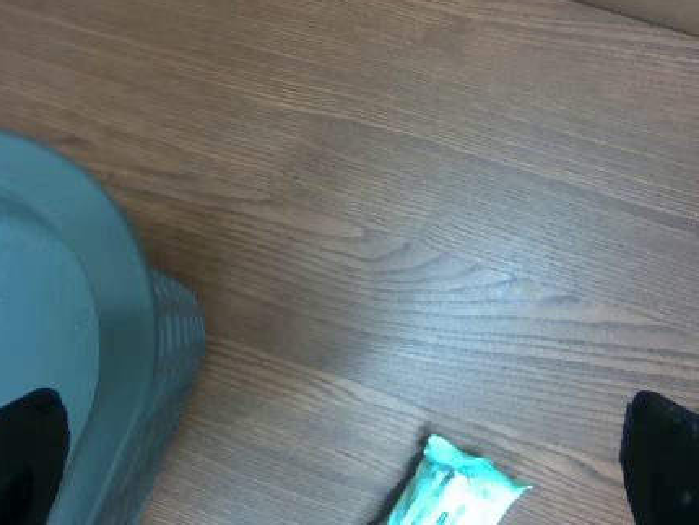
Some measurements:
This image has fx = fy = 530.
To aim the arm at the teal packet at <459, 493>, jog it 9.0 centimetres right and 26.9 centimetres down.
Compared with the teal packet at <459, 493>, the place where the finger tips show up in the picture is higher.
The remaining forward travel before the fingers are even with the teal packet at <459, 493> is 19.2 centimetres.
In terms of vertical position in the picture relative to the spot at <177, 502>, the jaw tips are further up.
